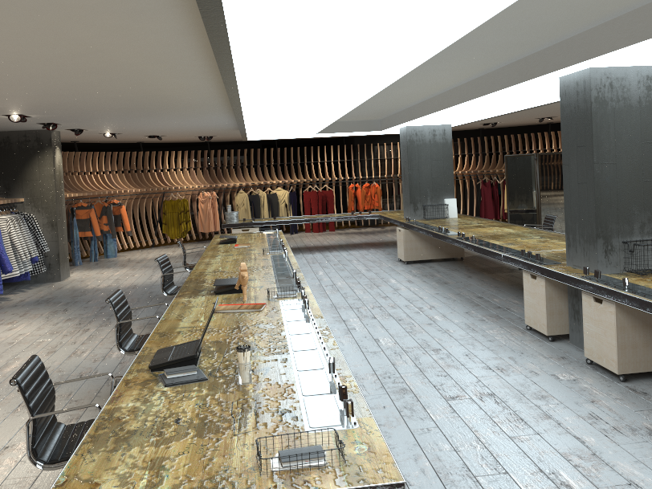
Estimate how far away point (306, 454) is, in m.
2.472
